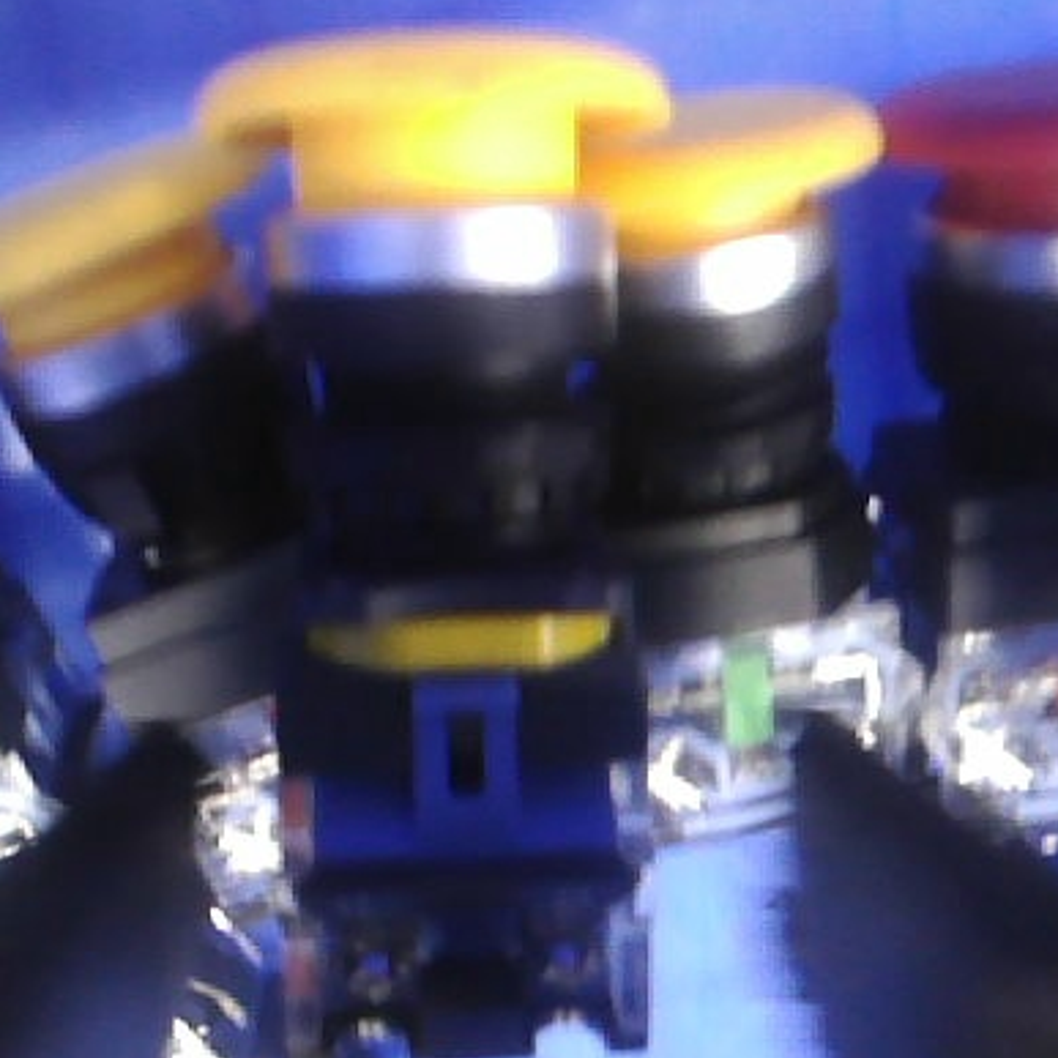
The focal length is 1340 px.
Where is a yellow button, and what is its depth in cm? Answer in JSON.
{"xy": [110, 244], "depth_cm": 12.0}
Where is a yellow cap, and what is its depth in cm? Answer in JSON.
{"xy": [397, 118], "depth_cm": 9.9}
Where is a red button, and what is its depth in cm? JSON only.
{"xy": [1040, 146], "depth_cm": 12.6}
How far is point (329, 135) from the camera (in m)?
0.101
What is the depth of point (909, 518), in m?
0.145
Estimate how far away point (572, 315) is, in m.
0.103
